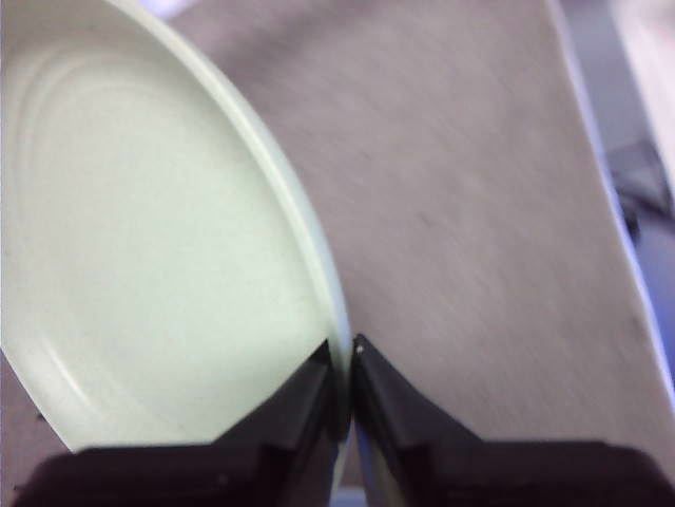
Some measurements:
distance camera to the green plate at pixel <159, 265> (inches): 6.4
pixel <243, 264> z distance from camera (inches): 5.7
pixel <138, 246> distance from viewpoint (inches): 6.5
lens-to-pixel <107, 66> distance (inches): 5.6
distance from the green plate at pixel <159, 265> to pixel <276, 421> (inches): 3.8
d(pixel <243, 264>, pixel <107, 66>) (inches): 2.8
